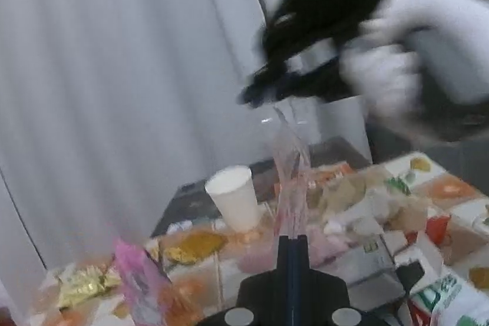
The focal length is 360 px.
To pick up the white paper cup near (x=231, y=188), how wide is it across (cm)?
6.1
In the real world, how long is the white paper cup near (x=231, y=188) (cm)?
10.3
